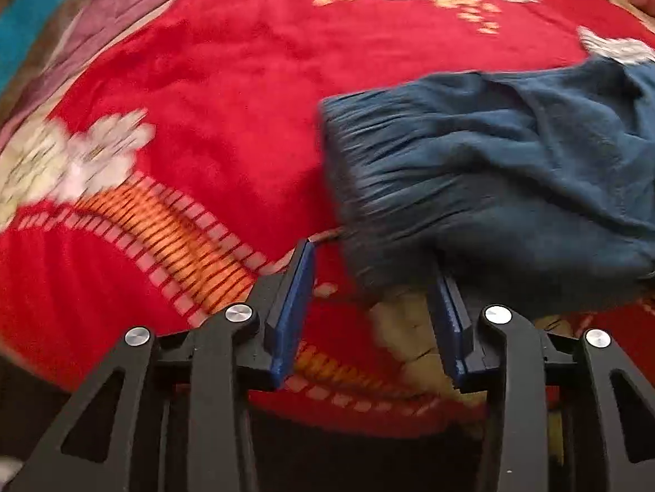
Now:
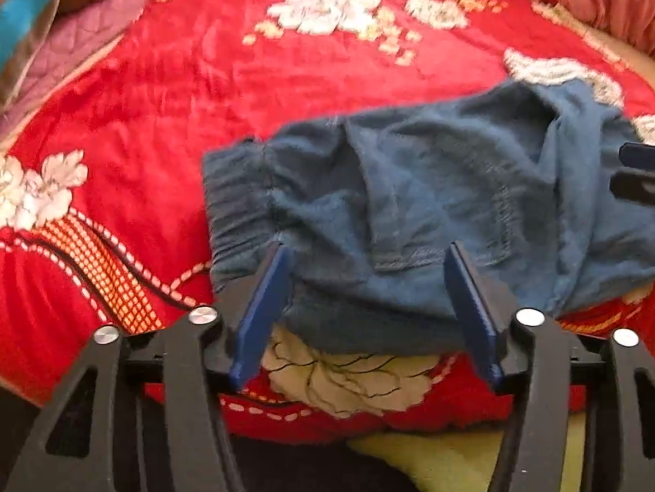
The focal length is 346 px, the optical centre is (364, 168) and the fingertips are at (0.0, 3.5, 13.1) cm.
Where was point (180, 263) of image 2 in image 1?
[280, 231]
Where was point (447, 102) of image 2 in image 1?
[542, 73]
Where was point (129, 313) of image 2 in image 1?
[204, 289]
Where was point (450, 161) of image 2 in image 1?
[562, 132]
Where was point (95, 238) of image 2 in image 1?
[164, 207]
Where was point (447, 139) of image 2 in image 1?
[555, 109]
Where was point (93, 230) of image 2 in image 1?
[161, 198]
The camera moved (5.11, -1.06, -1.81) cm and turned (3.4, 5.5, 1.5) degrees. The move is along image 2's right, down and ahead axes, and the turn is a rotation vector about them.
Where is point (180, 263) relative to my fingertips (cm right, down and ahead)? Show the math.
In image 1: (280, 231)
Lens distortion: too large to triangulate
Estimated depth: about 17.0 cm
Right of the camera: about -10.4 cm
Down from the camera: about 5.3 cm
From the fingertips = (right, down, depth) - fingertips = (-10.4, 5.3, 17.0) - (0.0, 3.5, 13.1) = (-10.4, 1.8, 3.9) cm
Between the fingers? no
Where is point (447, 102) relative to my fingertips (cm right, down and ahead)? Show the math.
In image 1: (542, 73)
Lens distortion: too large to triangulate
Estimated depth: about 29.9 cm
Right of the camera: about 7.4 cm
Down from the camera: about -5.9 cm
From the fingertips = (right, down, depth) - fingertips = (7.4, -5.9, 29.9) - (0.0, 3.5, 13.1) = (7.4, -9.4, 16.8) cm
Between the fingers? no
